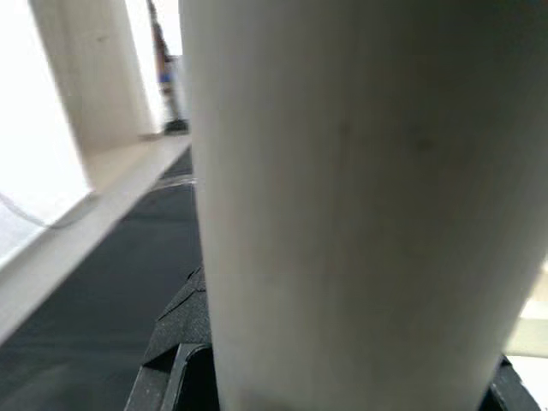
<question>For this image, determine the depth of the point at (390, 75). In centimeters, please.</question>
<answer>Approximately 4 centimeters.</answer>
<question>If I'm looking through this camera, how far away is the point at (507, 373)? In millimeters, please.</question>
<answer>Approximately 64 millimeters.</answer>
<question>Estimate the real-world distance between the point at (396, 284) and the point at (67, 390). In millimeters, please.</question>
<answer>Approximately 301 millimeters.</answer>
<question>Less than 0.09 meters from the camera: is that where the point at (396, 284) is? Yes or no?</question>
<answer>Yes.</answer>
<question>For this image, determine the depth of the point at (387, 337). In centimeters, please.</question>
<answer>Approximately 5 centimeters.</answer>
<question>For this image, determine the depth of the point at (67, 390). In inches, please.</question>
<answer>Approximately 10 inches.</answer>
